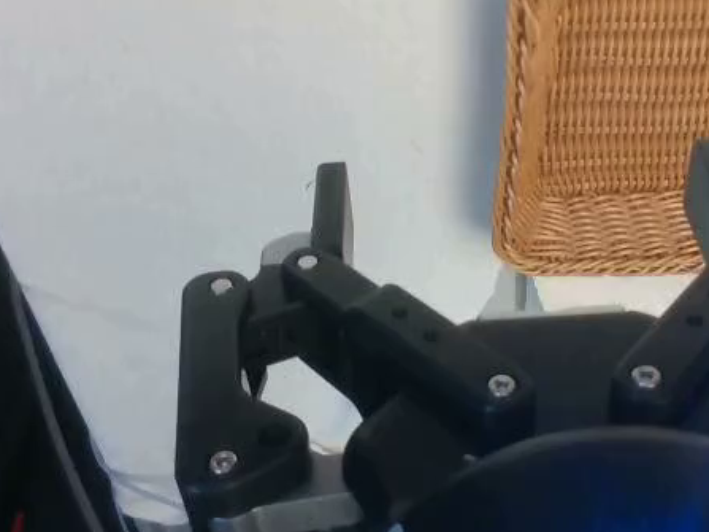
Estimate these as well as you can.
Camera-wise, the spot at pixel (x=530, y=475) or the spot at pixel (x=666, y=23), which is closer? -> the spot at pixel (x=530, y=475)
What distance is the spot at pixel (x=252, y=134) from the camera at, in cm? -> 64.5 cm
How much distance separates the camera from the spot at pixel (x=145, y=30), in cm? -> 59.7 cm
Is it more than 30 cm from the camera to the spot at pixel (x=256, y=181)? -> yes
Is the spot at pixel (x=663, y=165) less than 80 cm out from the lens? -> yes
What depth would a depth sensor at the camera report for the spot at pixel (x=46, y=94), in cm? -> 63.1 cm
